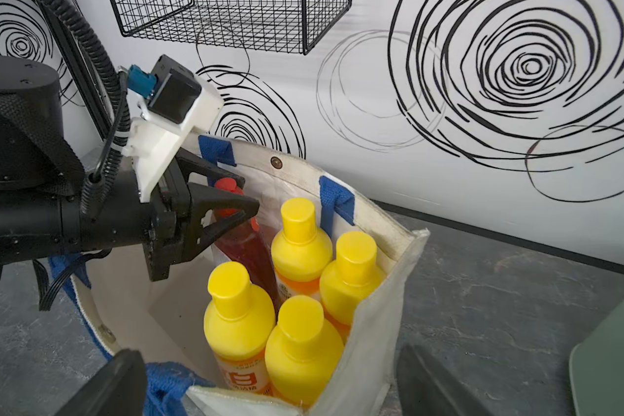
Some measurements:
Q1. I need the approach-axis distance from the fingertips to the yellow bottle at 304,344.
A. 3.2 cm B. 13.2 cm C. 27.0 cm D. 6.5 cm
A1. D. 6.5 cm

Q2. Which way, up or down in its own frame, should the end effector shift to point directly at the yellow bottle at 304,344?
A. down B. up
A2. A. down

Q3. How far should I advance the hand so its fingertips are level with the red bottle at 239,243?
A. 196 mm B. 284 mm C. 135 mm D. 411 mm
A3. A. 196 mm

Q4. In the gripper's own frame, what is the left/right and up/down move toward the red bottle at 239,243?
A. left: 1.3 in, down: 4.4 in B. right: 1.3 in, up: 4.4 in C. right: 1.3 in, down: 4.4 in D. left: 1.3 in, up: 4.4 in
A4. A. left: 1.3 in, down: 4.4 in

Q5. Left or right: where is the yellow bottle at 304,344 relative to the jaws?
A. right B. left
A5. A. right

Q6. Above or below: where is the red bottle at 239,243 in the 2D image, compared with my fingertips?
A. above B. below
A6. A. above

